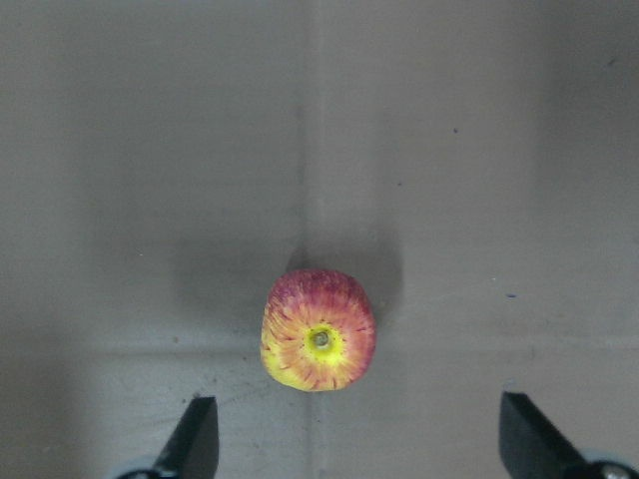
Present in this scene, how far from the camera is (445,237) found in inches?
11.60

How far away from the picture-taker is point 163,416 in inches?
12.13

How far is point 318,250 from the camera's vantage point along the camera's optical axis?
0.972 ft

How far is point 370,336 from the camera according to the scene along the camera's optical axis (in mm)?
245

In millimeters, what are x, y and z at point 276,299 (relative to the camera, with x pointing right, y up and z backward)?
(-27, -34, -247)

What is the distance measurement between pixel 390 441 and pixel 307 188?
17.7cm

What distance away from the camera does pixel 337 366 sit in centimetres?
24.2

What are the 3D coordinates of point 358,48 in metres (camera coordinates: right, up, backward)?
(0.020, 0.116, -0.284)

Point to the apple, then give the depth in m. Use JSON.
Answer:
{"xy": [318, 330], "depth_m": 0.244}

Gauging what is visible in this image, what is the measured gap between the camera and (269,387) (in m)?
0.306

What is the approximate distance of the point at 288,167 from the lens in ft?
0.955

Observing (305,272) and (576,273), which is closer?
(305,272)

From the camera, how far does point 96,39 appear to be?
28.4 centimetres

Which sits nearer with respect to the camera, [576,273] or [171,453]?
[171,453]

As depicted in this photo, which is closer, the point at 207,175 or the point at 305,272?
the point at 305,272

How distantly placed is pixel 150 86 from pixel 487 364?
0.917 feet

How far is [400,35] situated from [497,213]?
0.126 m

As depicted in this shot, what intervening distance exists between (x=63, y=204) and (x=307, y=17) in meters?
0.194
